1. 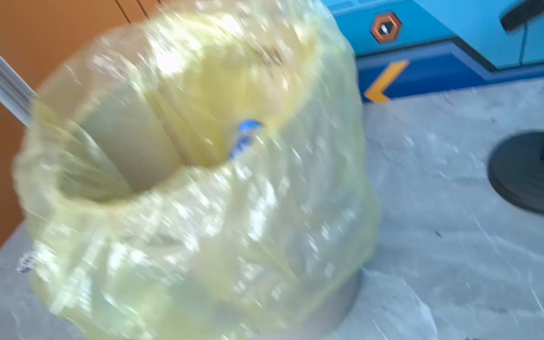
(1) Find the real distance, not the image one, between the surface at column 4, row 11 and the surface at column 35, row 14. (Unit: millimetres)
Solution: roughly 60 millimeters
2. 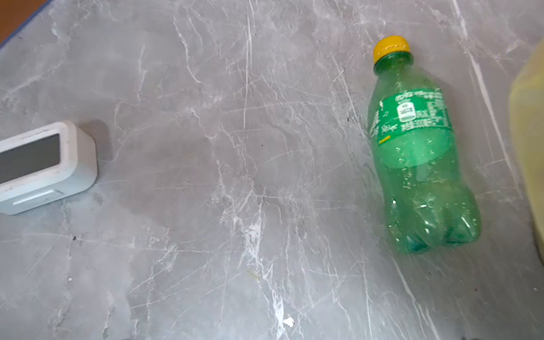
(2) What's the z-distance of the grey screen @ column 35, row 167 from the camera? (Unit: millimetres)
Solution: roughly 285 millimeters
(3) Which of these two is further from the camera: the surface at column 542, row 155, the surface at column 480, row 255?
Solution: the surface at column 480, row 255
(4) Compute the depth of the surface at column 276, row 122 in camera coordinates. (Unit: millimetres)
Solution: roughly 300 millimeters
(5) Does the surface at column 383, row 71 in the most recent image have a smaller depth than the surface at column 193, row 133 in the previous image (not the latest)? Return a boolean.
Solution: true
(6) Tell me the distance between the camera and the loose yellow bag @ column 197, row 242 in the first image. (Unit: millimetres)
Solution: roughly 155 millimeters
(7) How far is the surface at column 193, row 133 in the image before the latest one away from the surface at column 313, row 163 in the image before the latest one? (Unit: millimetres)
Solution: roughly 201 millimeters
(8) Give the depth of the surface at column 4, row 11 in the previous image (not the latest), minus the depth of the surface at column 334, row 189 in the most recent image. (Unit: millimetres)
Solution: 348 millimeters
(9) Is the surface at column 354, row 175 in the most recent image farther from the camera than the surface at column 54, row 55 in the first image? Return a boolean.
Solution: false
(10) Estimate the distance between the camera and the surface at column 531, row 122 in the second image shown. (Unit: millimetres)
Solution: roughly 139 millimeters
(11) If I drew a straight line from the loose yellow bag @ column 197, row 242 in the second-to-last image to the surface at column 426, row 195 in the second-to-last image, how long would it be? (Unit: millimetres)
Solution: roughly 331 millimeters
